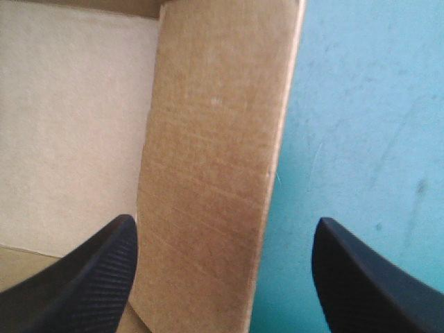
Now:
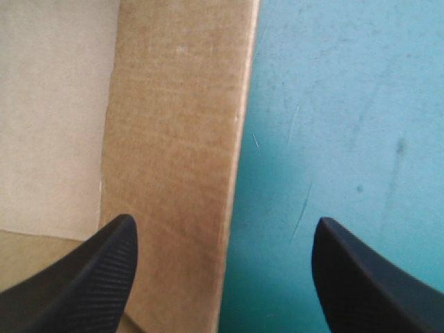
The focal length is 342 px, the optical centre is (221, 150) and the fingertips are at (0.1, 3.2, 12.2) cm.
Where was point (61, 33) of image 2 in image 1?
[94, 68]
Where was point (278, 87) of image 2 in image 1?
[302, 124]
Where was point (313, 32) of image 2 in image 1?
[338, 70]
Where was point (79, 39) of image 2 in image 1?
[113, 74]
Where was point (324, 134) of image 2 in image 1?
[346, 172]
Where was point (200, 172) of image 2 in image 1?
[232, 219]
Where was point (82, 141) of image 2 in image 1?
[116, 173]
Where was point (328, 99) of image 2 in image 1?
[351, 138]
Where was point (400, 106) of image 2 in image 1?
[423, 147]
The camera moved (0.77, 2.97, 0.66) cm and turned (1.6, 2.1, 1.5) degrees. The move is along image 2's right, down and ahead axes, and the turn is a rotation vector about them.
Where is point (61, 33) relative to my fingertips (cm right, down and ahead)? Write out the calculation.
In image 1: (94, 68)
Lens distortion: small
Corrected for the turn = (94, 68) rotated by (-1.6, -2.1, -1.5) degrees = (78, 80)
Shift in y = 80 - 33 = 47 px
Pixels from centre = 80 - 150 = -70 px
Depth = (focal length * move down - pixels from centre * move ahead) / shift = (342 * 2.97 - (-70) * 0.66) / 47 = (1015.74 - (-46.2)) / 47 = 1061.94 / 47 = 22.6 cm
Right of the camera: about -10.4 cm
Down from the camera: about -7.6 cm
Offset = (right, down, depth) - fingertips = (-10.4, -7.6, 22.6) - (0.1, 3.2, 12.2) = (-10.5, -10.8, 10.4) cm
Would closing now pinch that exact spot? no
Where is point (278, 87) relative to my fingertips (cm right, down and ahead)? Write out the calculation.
In image 1: (302, 124)
Lens distortion: small
Corrected for the turn = (302, 124) rotated by (-1.6, -2.1, -1.5) degrees = (288, 132)
Shift in y = 132 - 87 = 45 px
Pixels from centre = 132 - 150 = -18 px
Depth = (focal length * move down - pixels from centre * move ahead) / shift = (342 * 2.97 - (-18) * 0.66) / 45 = (1015.74 - (-11.88)) / 45 = 1027.62 / 45 = 22.8 cm
Right of the camera = (x - centre x) * depth / focal length = (278 - 221) * 22.8 / 342 = 3.8 cm
Down from the camera = (y - centre y) * depth / focal length = (87 - 150) * 22.8 / 342 = -4.2 cm
Offset = (right, down, depth) - fingertips = (3.8, -4.2, 22.8) - (0.1, 3.2, 12.2) = (3.7, -7.4, 10.6) cm
Would closing now pinch that exact spot? no
